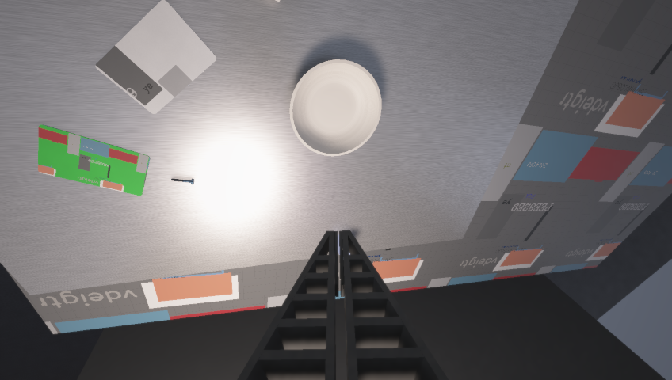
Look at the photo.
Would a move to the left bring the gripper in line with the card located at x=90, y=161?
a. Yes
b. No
a
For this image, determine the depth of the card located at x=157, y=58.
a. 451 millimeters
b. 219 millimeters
b
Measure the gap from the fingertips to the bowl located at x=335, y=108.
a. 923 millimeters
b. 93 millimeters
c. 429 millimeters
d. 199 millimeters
d
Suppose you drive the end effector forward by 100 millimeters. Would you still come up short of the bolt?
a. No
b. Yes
b
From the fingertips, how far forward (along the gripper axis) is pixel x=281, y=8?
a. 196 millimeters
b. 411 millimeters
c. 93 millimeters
a
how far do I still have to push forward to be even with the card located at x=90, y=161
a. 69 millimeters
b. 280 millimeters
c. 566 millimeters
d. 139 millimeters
d
